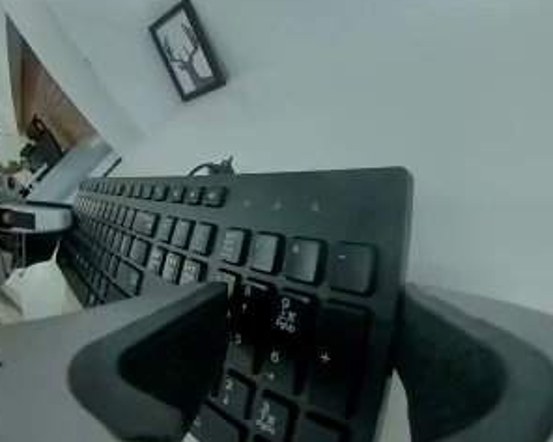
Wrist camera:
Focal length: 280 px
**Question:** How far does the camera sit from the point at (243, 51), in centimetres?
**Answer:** 49.9 cm.

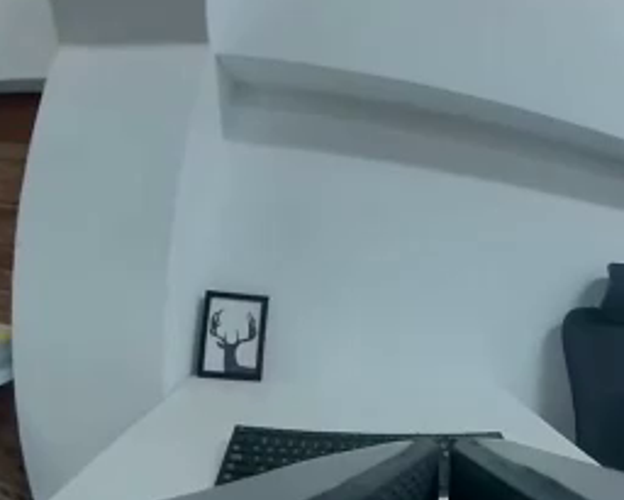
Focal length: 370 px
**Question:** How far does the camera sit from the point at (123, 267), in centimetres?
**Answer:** 75.7 cm.

